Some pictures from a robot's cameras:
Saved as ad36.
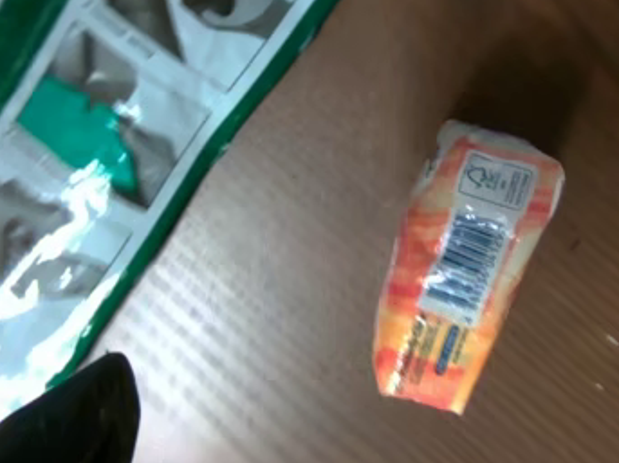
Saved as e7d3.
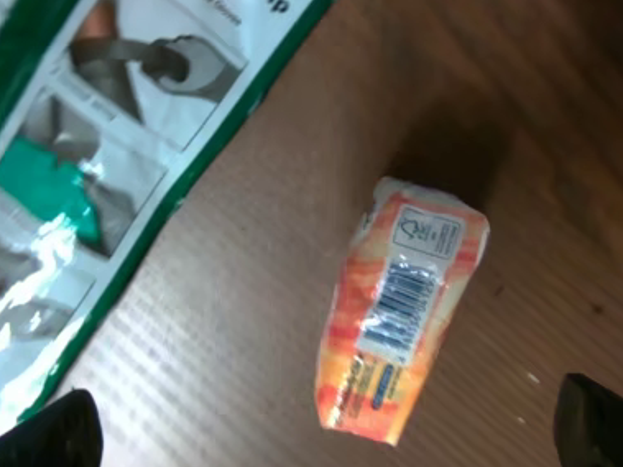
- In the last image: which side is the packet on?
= right
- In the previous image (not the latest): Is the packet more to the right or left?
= right
